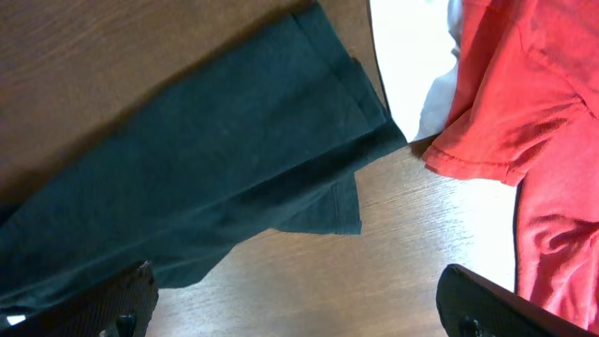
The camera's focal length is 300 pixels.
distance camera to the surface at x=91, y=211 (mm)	330
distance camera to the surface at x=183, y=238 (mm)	328
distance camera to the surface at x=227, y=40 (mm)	267
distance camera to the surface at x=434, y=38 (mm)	244
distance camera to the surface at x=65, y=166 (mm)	332
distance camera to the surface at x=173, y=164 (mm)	308
